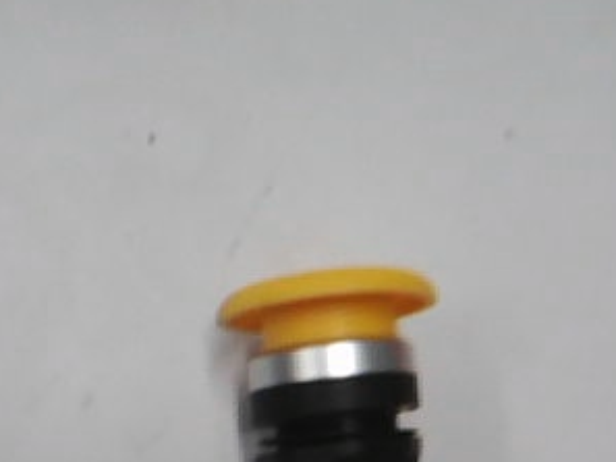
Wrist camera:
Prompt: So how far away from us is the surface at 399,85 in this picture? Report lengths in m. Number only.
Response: 0.212

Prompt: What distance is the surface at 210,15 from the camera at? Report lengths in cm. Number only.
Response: 20.7

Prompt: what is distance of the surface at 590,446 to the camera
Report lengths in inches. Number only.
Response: 7.9

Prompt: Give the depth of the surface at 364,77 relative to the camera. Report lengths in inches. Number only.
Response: 8.3

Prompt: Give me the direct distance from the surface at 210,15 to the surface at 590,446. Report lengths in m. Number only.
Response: 0.114

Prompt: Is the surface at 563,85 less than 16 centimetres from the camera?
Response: No

